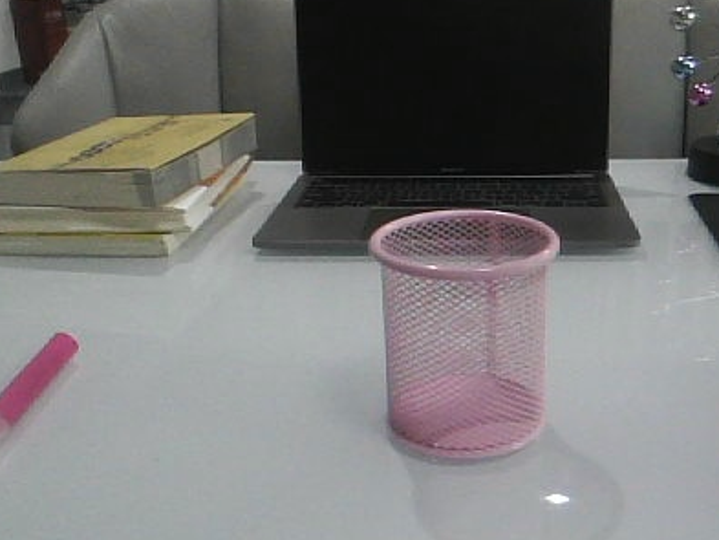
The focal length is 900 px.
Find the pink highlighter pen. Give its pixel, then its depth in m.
(55, 354), 0.512 m
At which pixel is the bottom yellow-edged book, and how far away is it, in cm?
(26, 242), 69.6 cm
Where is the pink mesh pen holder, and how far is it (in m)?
(467, 290), 0.393 m
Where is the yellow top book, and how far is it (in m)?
(121, 167), 0.694 m
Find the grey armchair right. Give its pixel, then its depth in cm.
(688, 63), 114.4 cm
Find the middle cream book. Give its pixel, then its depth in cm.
(180, 215), 69.6 cm
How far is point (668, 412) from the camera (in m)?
0.475
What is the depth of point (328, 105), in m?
0.871
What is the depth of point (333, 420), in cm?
47.3
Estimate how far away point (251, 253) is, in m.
0.705
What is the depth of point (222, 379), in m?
0.514
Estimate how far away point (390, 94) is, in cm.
87.0
